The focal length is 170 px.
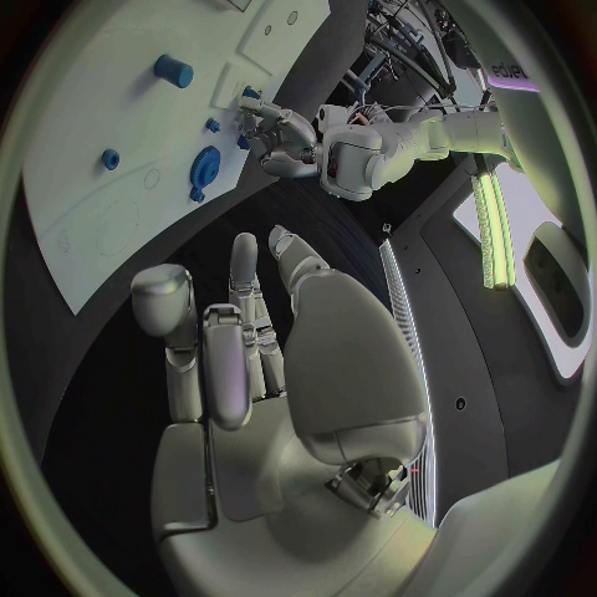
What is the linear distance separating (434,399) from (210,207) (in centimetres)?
165.7

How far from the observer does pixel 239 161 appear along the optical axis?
309mm

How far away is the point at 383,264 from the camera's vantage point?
95.80 inches

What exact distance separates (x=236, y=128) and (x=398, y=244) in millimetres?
2933

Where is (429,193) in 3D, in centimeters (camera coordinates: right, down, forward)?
(250.2, -154.8, 226.0)

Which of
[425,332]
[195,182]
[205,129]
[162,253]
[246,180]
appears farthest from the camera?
[425,332]

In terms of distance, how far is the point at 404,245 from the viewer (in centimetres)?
228.8

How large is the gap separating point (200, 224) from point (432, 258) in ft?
7.808

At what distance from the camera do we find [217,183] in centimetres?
28.8

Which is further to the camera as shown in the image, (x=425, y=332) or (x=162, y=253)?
(x=425, y=332)

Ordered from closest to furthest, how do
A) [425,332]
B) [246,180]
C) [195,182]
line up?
[195,182], [246,180], [425,332]

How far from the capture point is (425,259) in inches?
69.37

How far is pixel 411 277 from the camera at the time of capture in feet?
6.093

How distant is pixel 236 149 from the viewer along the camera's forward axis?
0.270m

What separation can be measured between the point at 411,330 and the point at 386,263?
1.195 meters

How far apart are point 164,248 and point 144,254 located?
52mm

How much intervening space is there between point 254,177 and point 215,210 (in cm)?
16.5

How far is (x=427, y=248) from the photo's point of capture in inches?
71.78

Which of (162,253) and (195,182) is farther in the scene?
(162,253)

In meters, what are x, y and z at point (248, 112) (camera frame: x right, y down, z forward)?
(-0.073, -0.238, 0.200)

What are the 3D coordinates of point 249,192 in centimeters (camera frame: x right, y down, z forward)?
(-14.8, -28.4, 50.7)

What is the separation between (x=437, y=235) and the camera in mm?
1736

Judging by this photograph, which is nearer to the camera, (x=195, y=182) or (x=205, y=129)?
(x=205, y=129)
